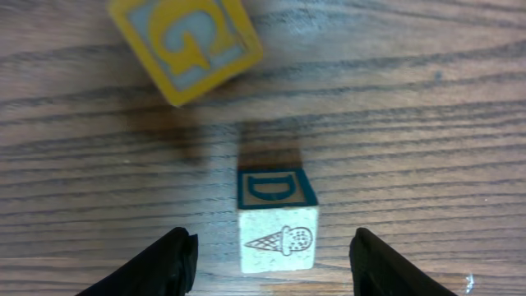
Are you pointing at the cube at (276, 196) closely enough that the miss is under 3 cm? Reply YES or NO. YES.
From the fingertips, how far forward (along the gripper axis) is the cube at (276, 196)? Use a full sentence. The cube at (276, 196) lies ahead of the gripper tips, along the gripper axis, by 10 mm.
